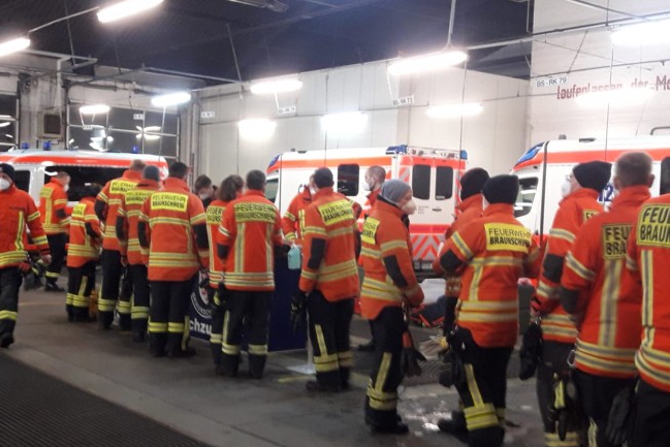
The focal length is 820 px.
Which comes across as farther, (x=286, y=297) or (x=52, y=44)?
(x=52, y=44)

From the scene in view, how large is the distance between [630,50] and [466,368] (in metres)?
15.3

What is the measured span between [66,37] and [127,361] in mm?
18719

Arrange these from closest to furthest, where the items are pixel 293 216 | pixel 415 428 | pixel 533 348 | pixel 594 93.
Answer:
pixel 533 348
pixel 415 428
pixel 293 216
pixel 594 93

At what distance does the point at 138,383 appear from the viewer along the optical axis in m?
6.87

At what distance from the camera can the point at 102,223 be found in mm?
9472

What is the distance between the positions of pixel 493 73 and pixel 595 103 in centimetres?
570

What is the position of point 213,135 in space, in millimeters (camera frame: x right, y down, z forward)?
(-3921, -2819, 26400)

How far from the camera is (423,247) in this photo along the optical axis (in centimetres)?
1564

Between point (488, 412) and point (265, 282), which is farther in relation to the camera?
point (265, 282)

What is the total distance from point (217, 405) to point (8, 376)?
6.70 feet

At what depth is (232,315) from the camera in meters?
7.02

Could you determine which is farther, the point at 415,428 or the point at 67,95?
the point at 67,95

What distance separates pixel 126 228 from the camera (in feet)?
28.6

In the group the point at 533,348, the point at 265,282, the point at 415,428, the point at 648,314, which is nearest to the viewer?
the point at 648,314

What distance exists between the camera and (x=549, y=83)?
1743cm

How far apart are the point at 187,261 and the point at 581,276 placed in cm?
459

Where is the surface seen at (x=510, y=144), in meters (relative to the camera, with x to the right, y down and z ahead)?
(4.63, -2.09, 21.69)

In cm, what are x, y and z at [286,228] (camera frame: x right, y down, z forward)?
(-60, 6, 1009)

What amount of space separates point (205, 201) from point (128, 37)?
15246mm

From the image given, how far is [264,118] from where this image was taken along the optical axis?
2363 centimetres

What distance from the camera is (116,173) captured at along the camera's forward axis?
17.3 meters

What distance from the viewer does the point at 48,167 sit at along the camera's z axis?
16.3 meters
